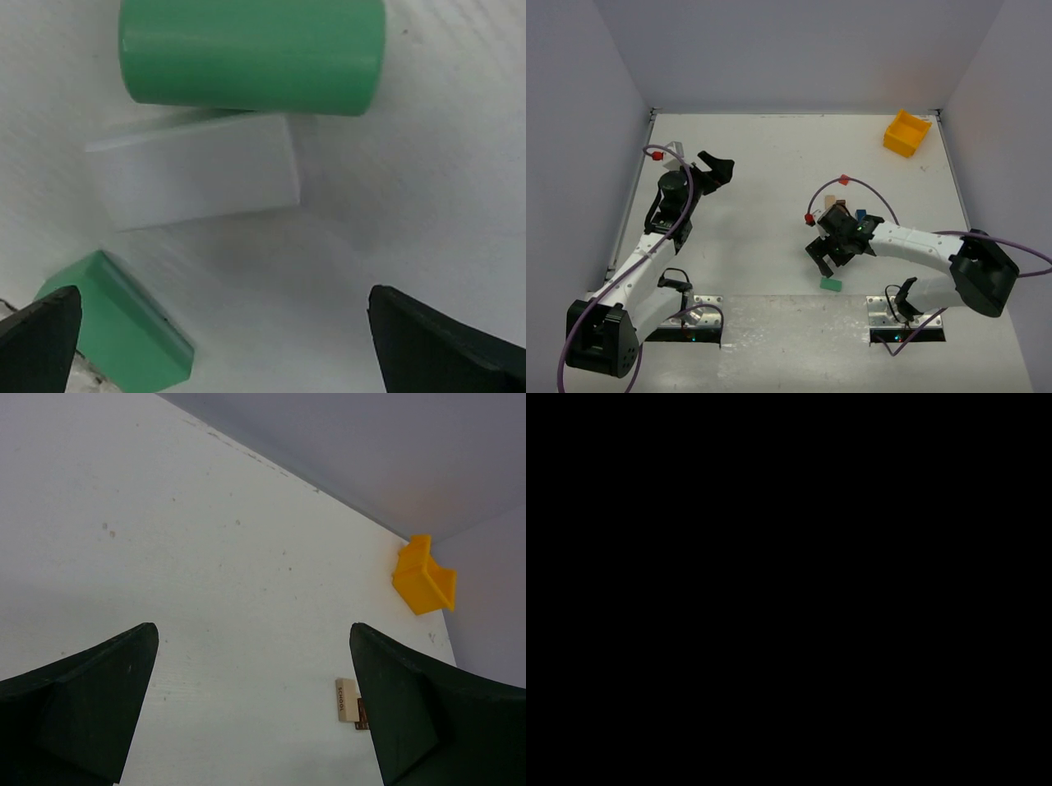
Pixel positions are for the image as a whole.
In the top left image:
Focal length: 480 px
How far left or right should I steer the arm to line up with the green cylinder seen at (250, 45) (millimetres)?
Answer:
5 mm to the right
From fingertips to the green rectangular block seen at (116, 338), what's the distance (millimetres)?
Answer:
51 mm
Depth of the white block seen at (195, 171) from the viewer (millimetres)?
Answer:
146 mm
